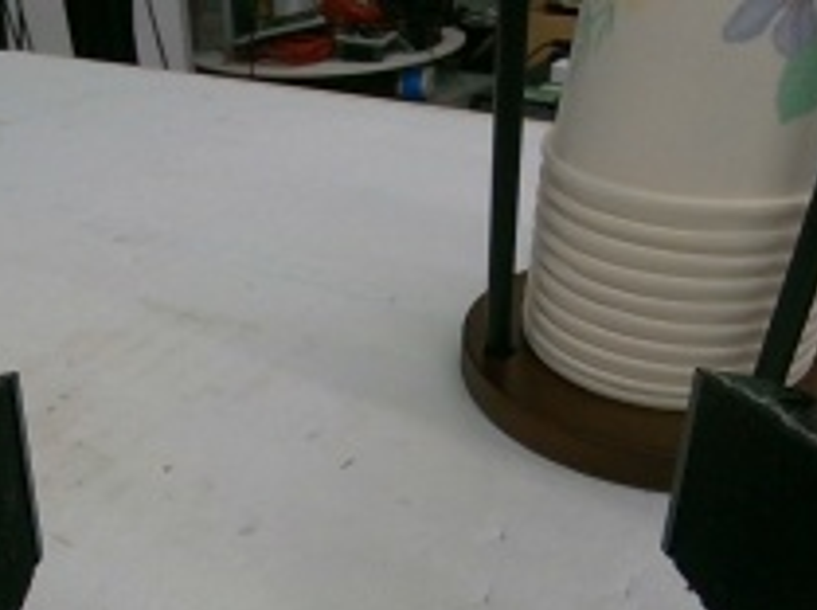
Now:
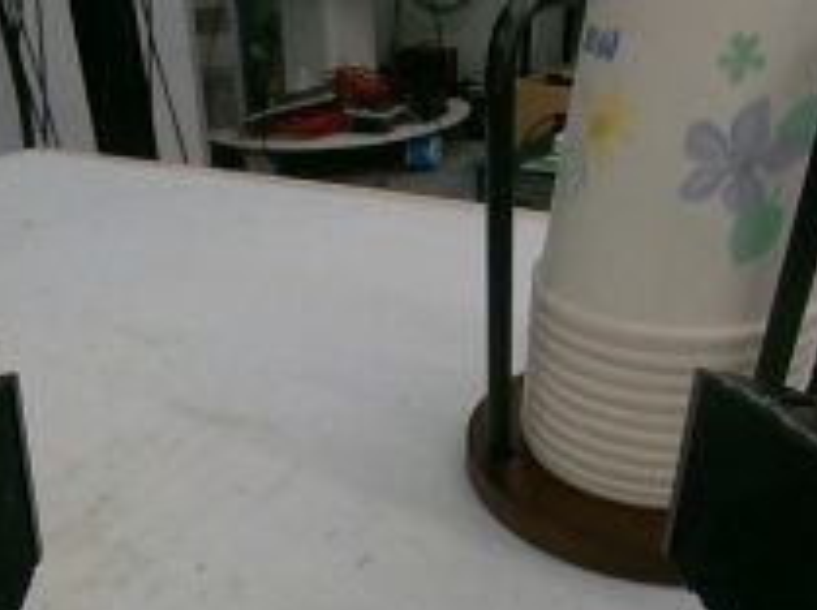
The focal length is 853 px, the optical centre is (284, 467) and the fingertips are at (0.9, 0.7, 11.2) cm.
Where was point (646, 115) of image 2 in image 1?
out of view
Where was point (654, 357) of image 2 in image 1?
[679, 233]
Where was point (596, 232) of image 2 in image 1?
[621, 84]
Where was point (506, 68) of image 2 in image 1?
out of view
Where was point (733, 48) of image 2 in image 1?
out of view
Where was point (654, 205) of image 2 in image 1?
[692, 48]
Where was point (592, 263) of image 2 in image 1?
[614, 121]
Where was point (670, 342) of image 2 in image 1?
[698, 213]
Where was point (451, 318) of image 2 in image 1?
[449, 220]
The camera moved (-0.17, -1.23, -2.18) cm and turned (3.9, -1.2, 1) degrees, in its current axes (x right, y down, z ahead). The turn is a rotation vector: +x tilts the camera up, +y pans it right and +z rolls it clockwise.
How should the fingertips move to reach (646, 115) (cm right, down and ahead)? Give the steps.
In image 1: out of view, so can't triangulate
Depth ≈ 17.8 cm
Right of the camera = (x − centre x) × depth / focal length = (646 − 284) × 17.8 / 853 = 7.6 cm
Down from the camera = (y − centre y) × depth / focal length = (115 − 467) × 17.8 / 853 = -7.3 cm
Offset = (right, down, depth) − fingertips = (7.6, -7.3, 17.8) − (0.9, 0.7, 11.2) = (6.7, -8.0, 6.6) cm
Between the fingers? no
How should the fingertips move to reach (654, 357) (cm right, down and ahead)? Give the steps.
In image 1: (679, 233)
Lens distortion: small
Corrected for the turn = (679, 233) rotated by (-3.9, 1.2, -1) degrees = (691, 285)
Disparity in y = 285 − 357 = -72 px
Pixels from centre = 285 − 467 = -182 px
Depth = (focal length × move down − pixels from centre × move ahead) / disparity = (853 × (-1.23) − (-182) × (-2.18)) / (-72) = (-1049.19 − 396.76) / (-72) = -1445.95 / (-72) = 20.1 cm
Right of the camera = (x − centre x) × depth / focal length = (654 − 284) × 20.1 / 853 = 8.7 cm
Down from the camera = (y − centre y) × depth / focal length = (357 − 467) × 20.1 / 853 = -2.6 cm
Offset = (right, down, depth) − fingertips = (8.7, -2.6, 20.1) − (0.9, 0.7, 11.2) = (7.8, -3.3, 8.9) cm
Between the fingers? no
